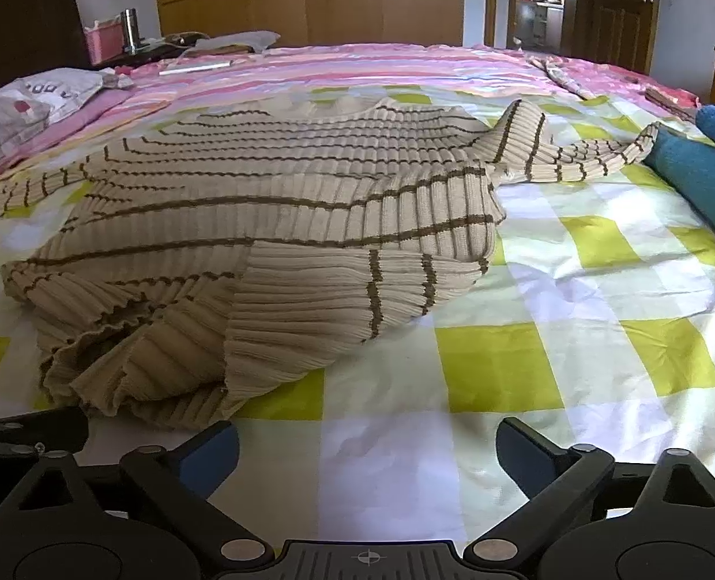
### Report the depth value at the spot at (189, 61). Give it in centimetres. Round it. Answer in JSON.
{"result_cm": 117}

### Measure the spot at (511, 201) to the spot at (420, 272), straight line. Give it in centimetres. Round it. Answer in JSON.
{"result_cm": 15}

### Judging from the image, how far is the spot at (364, 3) from the spot at (436, 351)? Give it in centimetres. Round it. Answer in JSON.
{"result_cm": 237}

### how far away is the spot at (80, 121) from the spot at (352, 52)
Give it in centimetres. Round it. Answer in JSON.
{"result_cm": 69}

### Estimate depth: the spot at (352, 52). Give it in centimetres. Round it. Answer in JSON.
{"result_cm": 102}

### Depth reading at the spot at (511, 201)? Give it in centimetres. Round it. Answer in JSON.
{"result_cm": 32}

### Estimate how far from the lens the spot at (80, 121) is. Give it in centimetres. Round it. Answer in JSON.
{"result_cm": 72}

### closest to cam between the spot at (420, 272) and the spot at (364, 3)? Answer in JSON.
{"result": "spot at (420, 272)"}

